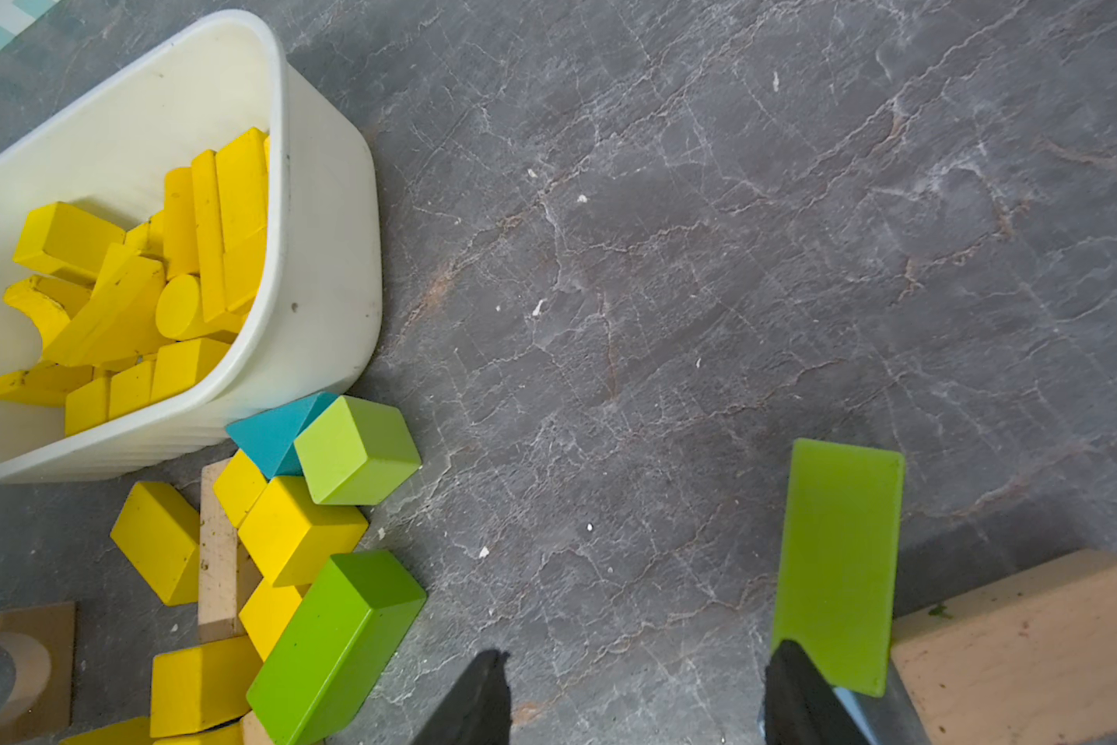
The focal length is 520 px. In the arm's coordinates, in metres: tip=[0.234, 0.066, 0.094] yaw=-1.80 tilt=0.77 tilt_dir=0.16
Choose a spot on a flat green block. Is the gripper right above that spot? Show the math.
Flat green block: pixel (838, 564)
Where the gripper would land: (722, 618)
Offset right in the image ≈ 0.038 m
Offset up in the image ≈ 0.019 m
Image right, in the arm's axes = (cos(yaw), sin(yaw)) = (cos(-1.80), sin(-1.80)) = (-0.227, -0.974)
Image up, in the arm's axes = (-sin(yaw), cos(yaw)) = (0.974, -0.227)
Move = offset right · image right + offset up · image up = 0.038 · (-0.227, -0.974) + 0.019 · (0.974, -0.227) = (0.010, -0.041) m
Target = tip + move = (0.234, 0.066) + (0.010, -0.041) = (0.244, 0.025) m
Distance to move = √(0.010² + (-0.041)²) = 0.042 m
Lined up (within 0.02 m)? 0.042 ≥ 0.02, so no
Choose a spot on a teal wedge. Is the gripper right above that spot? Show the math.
Teal wedge: pixel (271, 435)
Where the gripper would land: (722, 618)
Offset right in the image ≈ -0.182 m
Offset up in the image ≈ 0.060 m
Image right, in the arm's axes = (cos(yaw), sin(yaw)) = (cos(-1.80), sin(-1.80)) = (-0.227, -0.974)
Image up, in the arm's axes = (-sin(yaw), cos(yaw)) = (0.974, -0.227)
Move = offset right · image right + offset up · image up = -0.182 · (-0.227, -0.974) + 0.060 · (0.974, -0.227) = (0.100, 0.164) m
Target = tip + move = (0.234, 0.066) + (0.100, 0.164) = (0.334, 0.230) m
Distance to move = √(0.100² + 0.164²) = 0.192 m
Lined up (within 0.02 m)? 0.192 ≥ 0.02, so no
